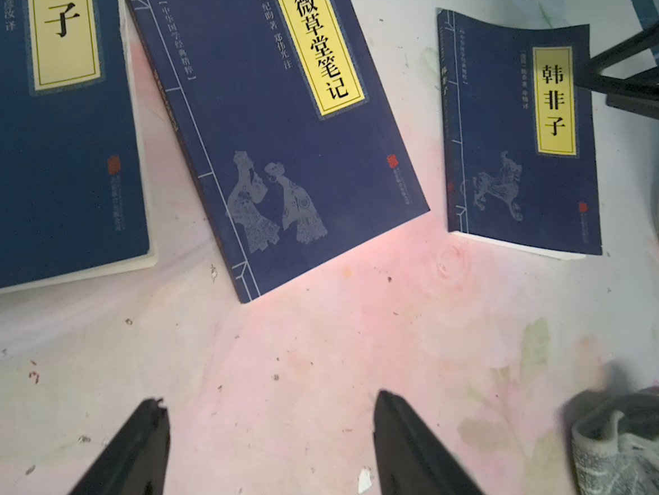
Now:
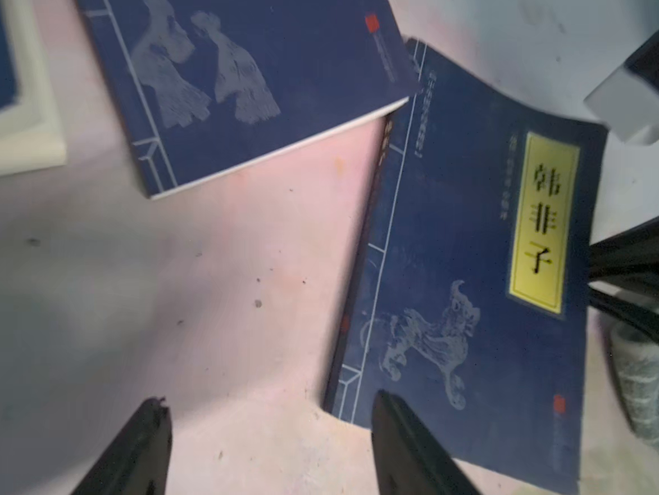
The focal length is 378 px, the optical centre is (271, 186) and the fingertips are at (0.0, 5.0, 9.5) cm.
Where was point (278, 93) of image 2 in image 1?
[326, 218]
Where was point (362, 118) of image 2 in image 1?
[384, 234]
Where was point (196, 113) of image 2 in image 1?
[270, 239]
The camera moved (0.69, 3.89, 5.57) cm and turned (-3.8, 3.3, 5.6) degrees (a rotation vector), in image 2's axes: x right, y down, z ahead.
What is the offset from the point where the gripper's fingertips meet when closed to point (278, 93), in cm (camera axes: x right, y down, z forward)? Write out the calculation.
In image 1: (326, 218)
Lens distortion: small, but non-square pixels can throw off triangulation
Depth by eye: about 16.1 cm
Right of the camera: about 0.3 cm
Down from the camera: about -3.7 cm
From the fingertips = (right, down, depth) - fingertips = (0.3, -3.7, 16.1) - (0.0, 5.0, 9.5) = (0.3, -8.7, 6.6) cm
Is that point where the fingertips would close? no
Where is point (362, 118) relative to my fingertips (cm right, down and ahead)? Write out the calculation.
In image 1: (384, 234)
Lens distortion: small, but non-square pixels can throw off triangulation
Depth by eye: about 17.6 cm
Right of the camera: about 4.2 cm
Down from the camera: about -2.9 cm
From the fingertips = (right, down, depth) - fingertips = (4.2, -2.9, 17.6) - (0.0, 5.0, 9.5) = (4.2, -7.9, 8.1) cm
Is that point where the fingertips would close? no
